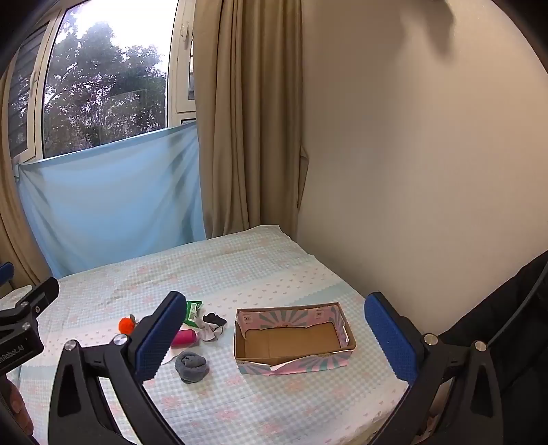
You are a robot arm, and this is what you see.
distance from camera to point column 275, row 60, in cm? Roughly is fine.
The camera is 78 centimetres from point column 275, row 60.

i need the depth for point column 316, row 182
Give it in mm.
The depth is 1066 millimetres.

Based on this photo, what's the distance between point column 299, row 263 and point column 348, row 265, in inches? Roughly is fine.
My estimate is 10 inches.

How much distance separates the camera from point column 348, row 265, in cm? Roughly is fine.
Depth: 98 centimetres.

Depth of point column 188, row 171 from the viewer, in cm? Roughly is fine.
106 centimetres or so.

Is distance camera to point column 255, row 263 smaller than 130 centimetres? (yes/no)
Yes

